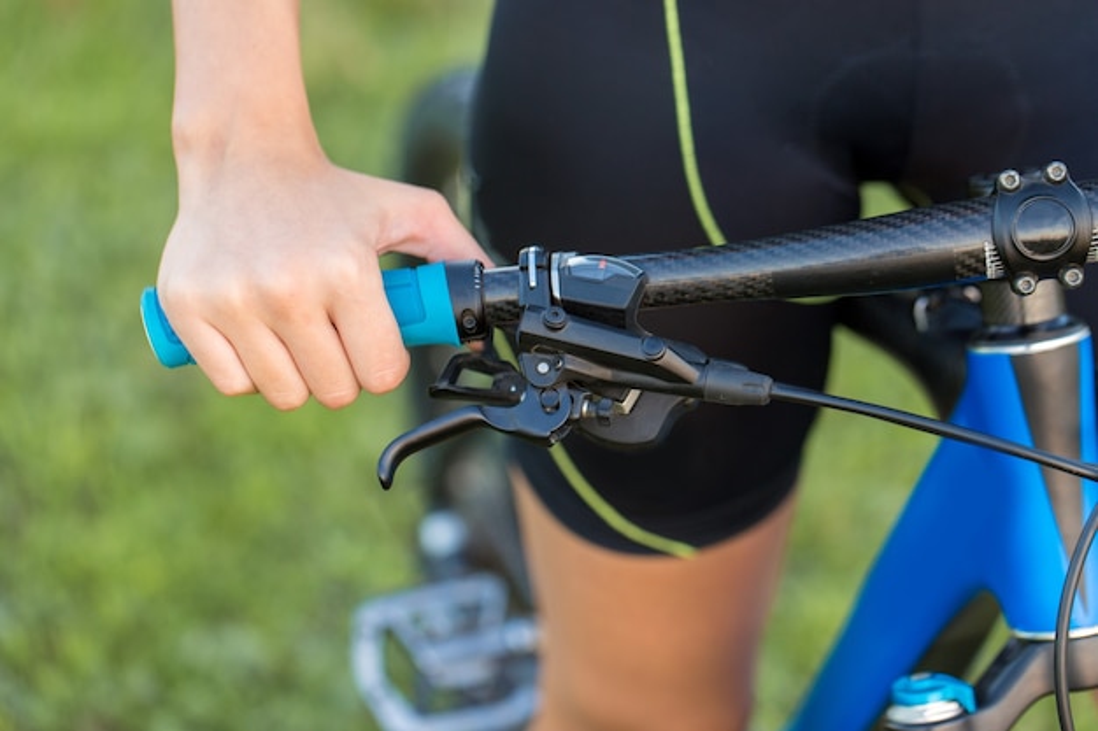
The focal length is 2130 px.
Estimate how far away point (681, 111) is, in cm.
95.4
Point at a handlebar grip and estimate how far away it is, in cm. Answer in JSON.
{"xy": [400, 290], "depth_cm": 83.4}
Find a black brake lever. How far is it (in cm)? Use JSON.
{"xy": [507, 419], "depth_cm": 80.4}
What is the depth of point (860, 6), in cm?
93.2
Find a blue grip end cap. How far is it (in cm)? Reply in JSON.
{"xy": [162, 333], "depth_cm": 84.4}
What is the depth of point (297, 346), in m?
0.830
